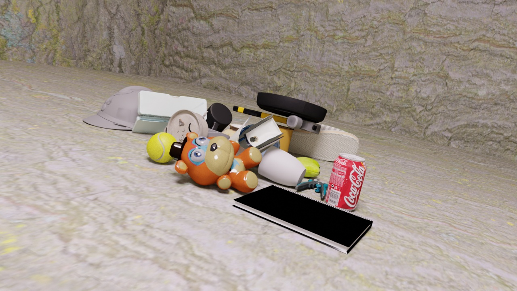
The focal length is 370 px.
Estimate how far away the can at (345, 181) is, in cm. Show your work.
Edge pixels: (352, 154), (339, 207)
Physical size ~ 11.0 cm
Size in pixels = sqrt((352 - 339)**2 + (207 - 154)**2) = 55 px
Depth = focal length * physical size / size in pixels = 370 * 11.0 / 55 = 74.0 cm
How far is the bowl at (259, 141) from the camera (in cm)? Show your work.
Edge pixels: (273, 119), (240, 157)
Physical size ~ 13.2 cm
Size in pixels = sqrt((273 - 240)**2 + (157 - 119)**2) = 50 px
Depth = focal length * physical size / size in pixels = 370 * 13.2 / 50 = 97.7 cm
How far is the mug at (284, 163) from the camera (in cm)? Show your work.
Edge pixels: (262, 156), (304, 176)
Physical size ~ 10.5 cm
Size in pixels = sqrt((304 - 262)**2 + (176 - 156)**2) = 47 px
Depth = focal length * physical size / size in pixels = 370 * 10.5 / 47 = 82.7 cm
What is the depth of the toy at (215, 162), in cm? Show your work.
Edge pixels: (169, 152), (258, 165)
Physical size ~ 17.1 cm
Size in pixels = sqrt((258 - 169)**2 + (165 - 152)**2) = 90 px
Depth = focal length * physical size / size in pixels = 370 * 17.1 / 90 = 70.3 cm
